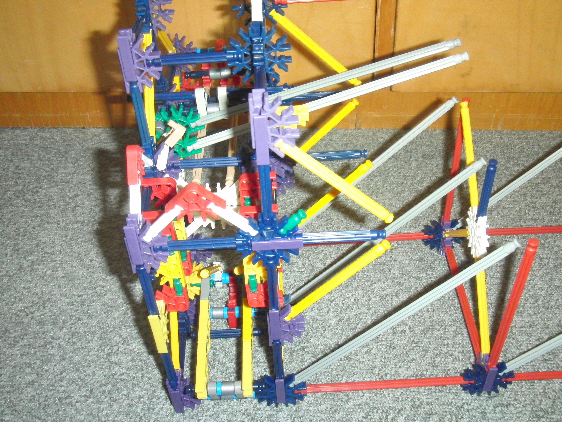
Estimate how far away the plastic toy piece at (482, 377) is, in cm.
44.7
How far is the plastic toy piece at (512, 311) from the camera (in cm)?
39.7
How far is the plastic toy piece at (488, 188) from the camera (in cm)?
42.8
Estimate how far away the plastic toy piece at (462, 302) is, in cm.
50.3
